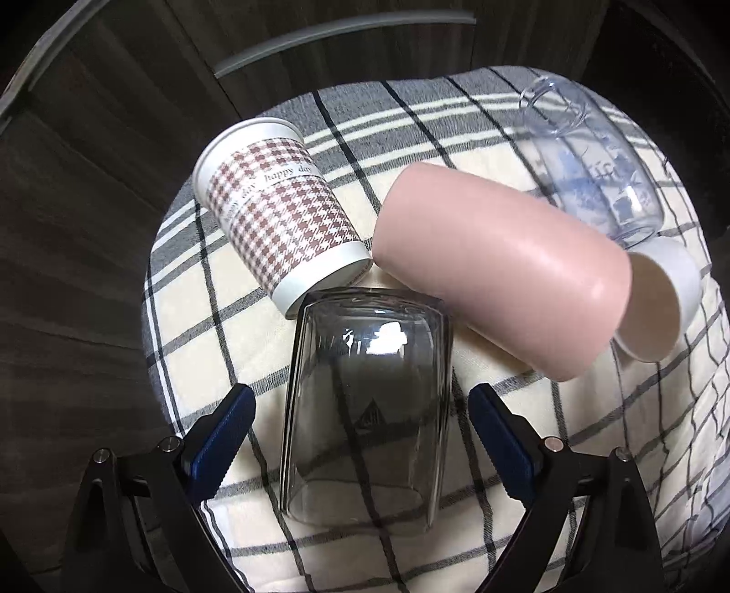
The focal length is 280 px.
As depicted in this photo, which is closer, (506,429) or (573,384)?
(506,429)

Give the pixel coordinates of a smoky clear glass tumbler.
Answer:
[365, 410]

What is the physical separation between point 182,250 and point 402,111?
0.209m

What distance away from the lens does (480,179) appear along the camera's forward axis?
103 millimetres

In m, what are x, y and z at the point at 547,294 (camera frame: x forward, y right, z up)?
(0.085, 0.067, 0.006)

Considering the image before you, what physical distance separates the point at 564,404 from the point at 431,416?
10.4 cm

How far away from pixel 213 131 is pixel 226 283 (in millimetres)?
602

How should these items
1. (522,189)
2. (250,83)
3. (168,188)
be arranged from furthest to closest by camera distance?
(168,188)
(250,83)
(522,189)

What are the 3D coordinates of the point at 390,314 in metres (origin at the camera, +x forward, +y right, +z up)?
(0.102, 0.011, -0.001)

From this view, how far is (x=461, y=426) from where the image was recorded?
13.7 cm

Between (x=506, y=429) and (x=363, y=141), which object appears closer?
(x=506, y=429)

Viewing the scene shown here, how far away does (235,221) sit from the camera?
0.117 metres

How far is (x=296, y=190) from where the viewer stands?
0.373ft

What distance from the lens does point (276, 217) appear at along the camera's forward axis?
111 millimetres

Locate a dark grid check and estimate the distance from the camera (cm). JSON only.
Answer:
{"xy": [255, 329], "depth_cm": 16.2}

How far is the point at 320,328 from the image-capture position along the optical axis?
0.103m

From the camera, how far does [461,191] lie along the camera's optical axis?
9.9cm

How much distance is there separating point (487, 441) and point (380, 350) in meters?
0.054

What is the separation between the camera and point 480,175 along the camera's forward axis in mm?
165
